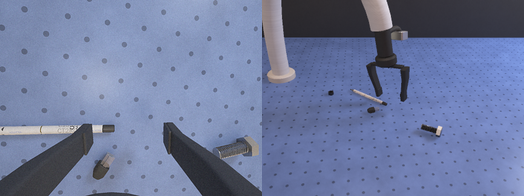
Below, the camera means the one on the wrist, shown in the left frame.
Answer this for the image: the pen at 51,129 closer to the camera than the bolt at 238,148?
yes
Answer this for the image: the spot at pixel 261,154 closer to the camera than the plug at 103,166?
no
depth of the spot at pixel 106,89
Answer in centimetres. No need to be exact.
About 18 cm from the camera.
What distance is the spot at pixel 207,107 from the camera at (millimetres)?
Approximately 207 mm.
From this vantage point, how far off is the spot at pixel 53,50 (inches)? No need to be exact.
Close to 7 in.
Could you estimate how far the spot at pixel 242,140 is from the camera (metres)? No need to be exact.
I'd say 0.21 m.
